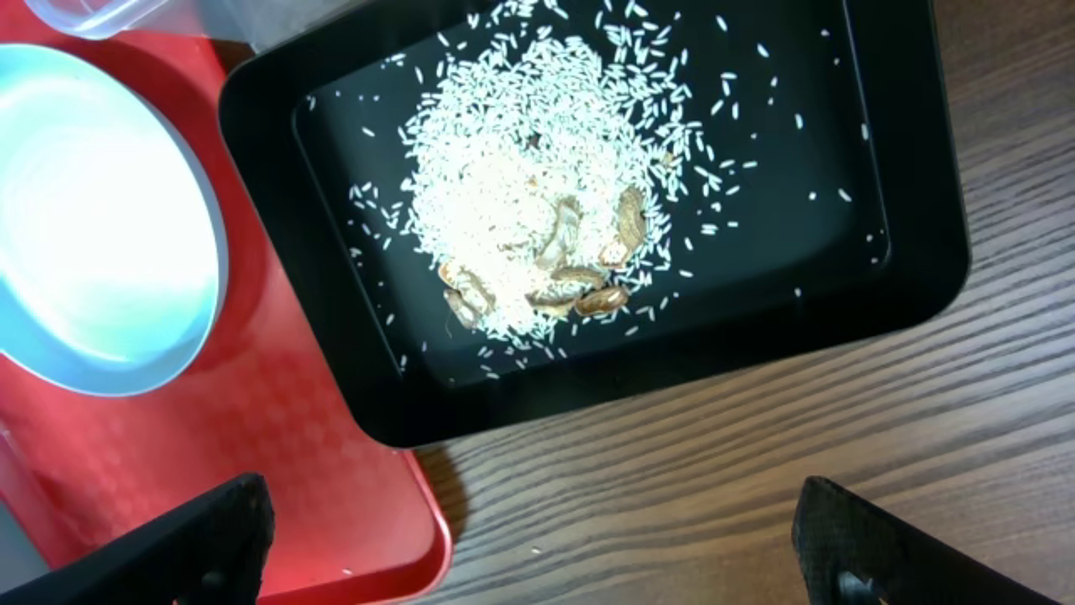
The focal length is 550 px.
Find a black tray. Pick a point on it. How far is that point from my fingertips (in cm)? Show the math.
Where the fingertips would meet: at (531, 501), depth ≈ 9.5 cm
Black tray: at (909, 268), depth ≈ 23.2 cm
Forward = object depth − fingertip depth = 23.2 − 9.5 = 13.7 cm
Right of the fingertips ≈ 16.2 cm
Down from the fingertips ≈ -4.9 cm
Straight-line distance = √(forward² + right² + down²) = √(13.7² + 16.2² + (-4.9)²) = 21.8 cm
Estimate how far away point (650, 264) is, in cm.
25.8
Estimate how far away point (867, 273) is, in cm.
24.3
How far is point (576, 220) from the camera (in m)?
0.254
